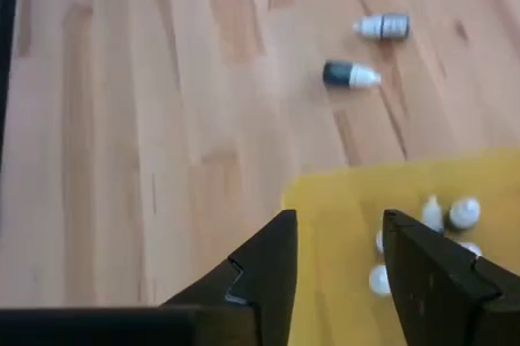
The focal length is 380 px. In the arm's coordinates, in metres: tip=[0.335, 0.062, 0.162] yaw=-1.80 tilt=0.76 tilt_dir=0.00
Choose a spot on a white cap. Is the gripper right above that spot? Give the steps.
White cap: at (355, 74)
Going straight down, the gripper lands at: (375, 274)
Offset right in the image ≈ -0.007 m
Offset up in the image ≈ 0.163 m
Image right, in the arm's axes = (cos(yaw), sin(yaw)) = (cos(-1.80), sin(-1.80)) = (-0.227, -0.974)
Image up, in the arm's axes = (-sin(yaw), cos(yaw)) = (0.974, -0.227)
Move = offset right × image right + offset up × image up = -0.007 × (-0.227, -0.974) + 0.163 × (0.974, -0.227) = (0.160, -0.030) m
Target = tip + move = (0.335, 0.062) + (0.160, -0.030) = (0.495, 0.032) m
Length of the move = √(0.160² + (-0.030)²) = 0.163 m
Lined up (within 0.02 m)? 0.163 ≥ 0.02, so no
